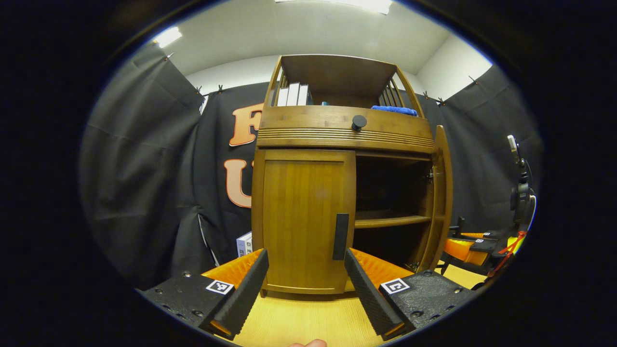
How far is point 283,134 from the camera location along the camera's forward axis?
40.8 cm

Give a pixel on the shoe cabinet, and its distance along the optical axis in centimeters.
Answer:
(345, 135), 39.7 centimeters

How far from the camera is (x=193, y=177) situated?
2.603ft

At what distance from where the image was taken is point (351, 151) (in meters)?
0.394

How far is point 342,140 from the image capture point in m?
0.393

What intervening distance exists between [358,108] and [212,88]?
1327 mm

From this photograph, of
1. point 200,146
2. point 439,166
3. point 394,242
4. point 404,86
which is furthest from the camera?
point 200,146

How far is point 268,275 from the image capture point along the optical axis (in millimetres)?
368

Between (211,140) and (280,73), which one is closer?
(280,73)

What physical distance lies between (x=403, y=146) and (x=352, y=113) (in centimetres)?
18.5

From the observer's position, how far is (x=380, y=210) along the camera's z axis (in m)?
0.605

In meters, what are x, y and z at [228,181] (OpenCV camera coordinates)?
(-0.467, 0.039, 0.838)

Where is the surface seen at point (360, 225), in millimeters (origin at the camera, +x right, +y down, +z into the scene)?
(141, 150, 374)

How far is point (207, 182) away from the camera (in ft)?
2.724

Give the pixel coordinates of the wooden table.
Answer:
[303,321]

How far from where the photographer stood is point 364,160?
467mm

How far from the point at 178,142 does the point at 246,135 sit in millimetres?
454

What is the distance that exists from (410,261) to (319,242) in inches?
15.90

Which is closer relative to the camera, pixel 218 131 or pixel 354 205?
pixel 354 205
